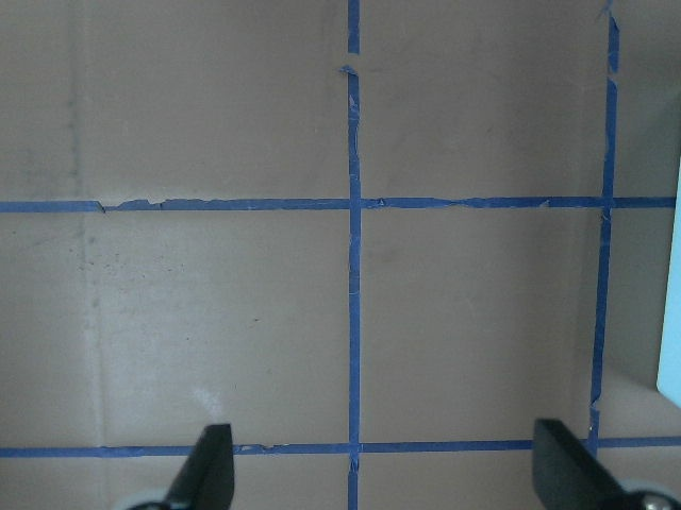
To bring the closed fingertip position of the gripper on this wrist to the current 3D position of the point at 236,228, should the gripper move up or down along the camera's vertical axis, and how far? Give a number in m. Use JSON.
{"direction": "up", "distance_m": 0.081}

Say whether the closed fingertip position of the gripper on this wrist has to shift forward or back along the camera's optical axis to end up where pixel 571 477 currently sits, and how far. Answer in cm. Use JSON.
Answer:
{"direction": "back", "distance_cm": 4.0}

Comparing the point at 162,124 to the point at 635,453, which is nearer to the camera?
the point at 162,124

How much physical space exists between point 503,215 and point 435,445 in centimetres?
23.6

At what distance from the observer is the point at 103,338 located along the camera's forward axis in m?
0.468

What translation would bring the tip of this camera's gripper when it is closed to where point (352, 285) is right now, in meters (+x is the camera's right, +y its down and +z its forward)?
(-0.005, -0.028, 0.307)

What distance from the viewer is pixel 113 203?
0.453 metres

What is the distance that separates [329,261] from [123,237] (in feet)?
0.630

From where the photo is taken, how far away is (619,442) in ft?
1.617

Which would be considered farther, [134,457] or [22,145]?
[134,457]

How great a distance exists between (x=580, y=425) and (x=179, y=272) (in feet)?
1.380

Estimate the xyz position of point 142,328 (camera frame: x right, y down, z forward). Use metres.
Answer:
(-0.195, 0.074, 0.468)

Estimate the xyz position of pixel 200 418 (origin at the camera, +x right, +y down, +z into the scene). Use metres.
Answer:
(-0.143, 0.163, 0.480)

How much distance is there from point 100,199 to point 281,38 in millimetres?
221

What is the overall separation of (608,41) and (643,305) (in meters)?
0.250

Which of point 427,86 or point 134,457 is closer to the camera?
point 427,86

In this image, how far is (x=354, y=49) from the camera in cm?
44.1

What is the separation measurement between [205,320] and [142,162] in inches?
6.22

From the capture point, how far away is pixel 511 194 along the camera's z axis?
1.509 ft

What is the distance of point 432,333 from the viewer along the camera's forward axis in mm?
474

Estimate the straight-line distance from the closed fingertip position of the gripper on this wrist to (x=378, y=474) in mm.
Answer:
370

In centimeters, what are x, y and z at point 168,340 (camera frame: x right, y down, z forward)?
(-17.0, 8.5, 47.0)

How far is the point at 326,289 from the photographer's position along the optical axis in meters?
0.467

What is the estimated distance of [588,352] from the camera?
480mm

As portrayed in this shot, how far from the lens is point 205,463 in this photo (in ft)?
0.397
